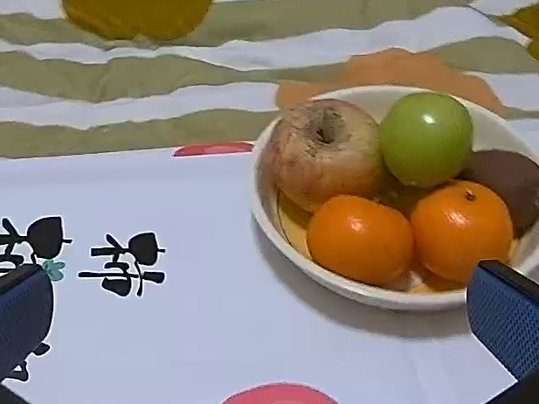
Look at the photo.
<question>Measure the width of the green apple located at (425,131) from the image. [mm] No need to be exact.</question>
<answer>About 54mm, judging by the image.</answer>
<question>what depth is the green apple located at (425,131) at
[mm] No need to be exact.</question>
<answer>The depth is 359mm.</answer>
